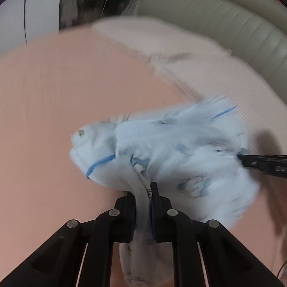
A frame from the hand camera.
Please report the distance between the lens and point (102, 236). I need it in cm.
5.6cm.

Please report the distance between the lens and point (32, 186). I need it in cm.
12.9cm.

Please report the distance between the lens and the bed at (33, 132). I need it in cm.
16.9cm.

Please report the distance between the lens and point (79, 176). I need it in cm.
15.5cm.

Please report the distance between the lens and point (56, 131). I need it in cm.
18.0cm.

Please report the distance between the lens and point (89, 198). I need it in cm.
14.3cm.

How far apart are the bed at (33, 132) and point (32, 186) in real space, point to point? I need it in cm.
9.1cm.

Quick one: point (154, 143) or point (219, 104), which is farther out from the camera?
Point (219, 104).

